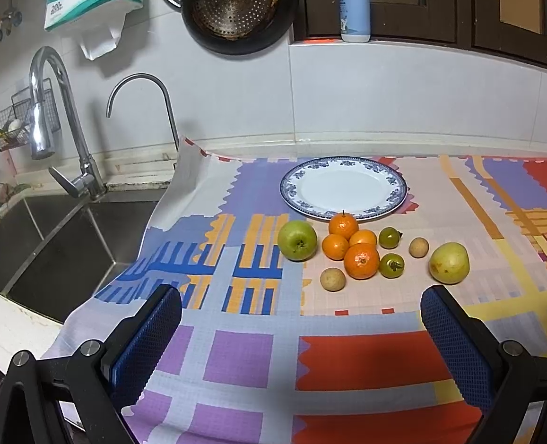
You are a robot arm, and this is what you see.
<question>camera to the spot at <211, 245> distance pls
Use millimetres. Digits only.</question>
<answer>411</answer>
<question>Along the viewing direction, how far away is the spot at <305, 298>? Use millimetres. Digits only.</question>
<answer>314</answer>
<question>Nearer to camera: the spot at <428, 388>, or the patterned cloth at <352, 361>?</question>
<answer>spot at <428, 388></answer>
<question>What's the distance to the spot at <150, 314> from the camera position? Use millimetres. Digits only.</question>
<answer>88</answer>
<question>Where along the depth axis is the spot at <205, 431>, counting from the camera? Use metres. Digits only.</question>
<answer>0.197</answer>
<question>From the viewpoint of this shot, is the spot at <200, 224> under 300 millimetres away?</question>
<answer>No</answer>
